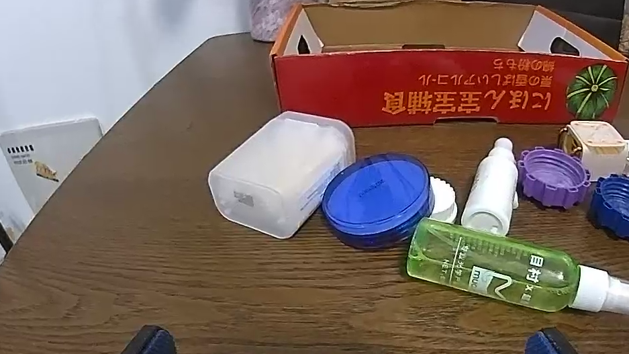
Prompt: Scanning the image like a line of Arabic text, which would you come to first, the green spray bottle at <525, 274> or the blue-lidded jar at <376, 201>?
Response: the green spray bottle

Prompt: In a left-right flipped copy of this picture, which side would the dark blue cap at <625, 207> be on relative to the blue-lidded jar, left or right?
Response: left

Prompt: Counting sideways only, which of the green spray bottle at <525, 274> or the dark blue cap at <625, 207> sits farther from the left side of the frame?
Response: the dark blue cap

